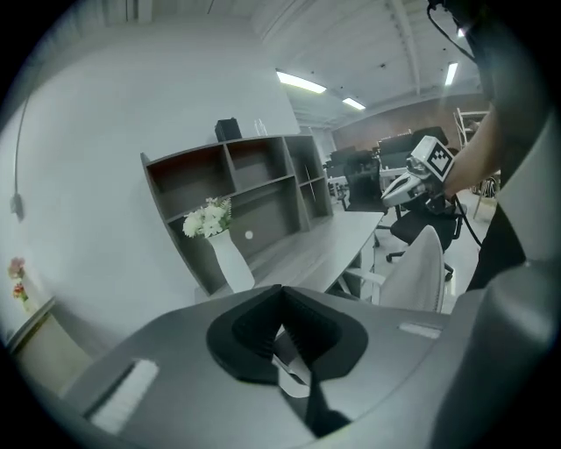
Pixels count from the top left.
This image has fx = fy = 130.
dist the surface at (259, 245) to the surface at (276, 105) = 96.5 cm.
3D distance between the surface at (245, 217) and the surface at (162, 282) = 54.6 cm.
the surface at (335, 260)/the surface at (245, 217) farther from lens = The surface at (245, 217).
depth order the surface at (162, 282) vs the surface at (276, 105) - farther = The surface at (276, 105).
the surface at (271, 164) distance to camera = 73.5 cm.
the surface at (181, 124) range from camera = 46.4 cm.
